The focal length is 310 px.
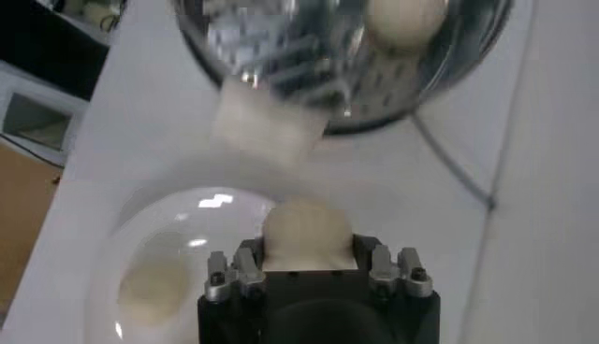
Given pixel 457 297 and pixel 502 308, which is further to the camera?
pixel 457 297

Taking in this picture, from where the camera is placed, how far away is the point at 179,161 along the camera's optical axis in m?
0.429

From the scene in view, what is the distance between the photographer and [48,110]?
0.930 meters

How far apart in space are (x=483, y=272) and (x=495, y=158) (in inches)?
7.03

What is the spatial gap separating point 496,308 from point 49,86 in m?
1.169

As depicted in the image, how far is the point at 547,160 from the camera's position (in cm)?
40.3

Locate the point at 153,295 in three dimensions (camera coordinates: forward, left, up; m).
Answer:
(0.400, 0.193, -0.156)

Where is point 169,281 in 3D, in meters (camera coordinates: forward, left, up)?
(0.407, 0.175, -0.140)

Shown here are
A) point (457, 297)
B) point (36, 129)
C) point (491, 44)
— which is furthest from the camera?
point (36, 129)

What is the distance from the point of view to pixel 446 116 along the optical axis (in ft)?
1.594

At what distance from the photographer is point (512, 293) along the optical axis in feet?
1.303

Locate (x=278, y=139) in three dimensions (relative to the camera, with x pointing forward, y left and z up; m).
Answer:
(0.249, 0.020, 0.029)

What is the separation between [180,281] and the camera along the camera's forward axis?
0.410 meters

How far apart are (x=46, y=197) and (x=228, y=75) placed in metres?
1.252

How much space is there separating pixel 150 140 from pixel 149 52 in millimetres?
126

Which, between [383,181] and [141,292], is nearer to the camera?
[141,292]

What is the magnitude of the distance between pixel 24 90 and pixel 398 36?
1.068m

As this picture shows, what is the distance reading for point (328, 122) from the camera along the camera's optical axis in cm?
25.5

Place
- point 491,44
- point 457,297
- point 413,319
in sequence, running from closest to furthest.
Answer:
point 413,319 < point 491,44 < point 457,297

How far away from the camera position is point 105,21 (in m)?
1.015

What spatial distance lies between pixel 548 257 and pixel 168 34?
22.58 inches

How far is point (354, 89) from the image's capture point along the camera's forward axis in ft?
0.996

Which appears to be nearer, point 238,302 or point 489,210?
point 238,302
